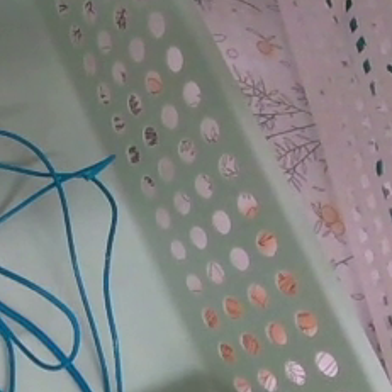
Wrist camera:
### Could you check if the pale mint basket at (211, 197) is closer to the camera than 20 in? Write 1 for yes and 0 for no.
1

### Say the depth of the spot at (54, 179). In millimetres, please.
273 mm

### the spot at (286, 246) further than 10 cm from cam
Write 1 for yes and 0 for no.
1

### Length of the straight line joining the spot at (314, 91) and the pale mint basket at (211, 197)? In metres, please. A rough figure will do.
0.13 m

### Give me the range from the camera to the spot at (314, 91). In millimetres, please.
353 mm

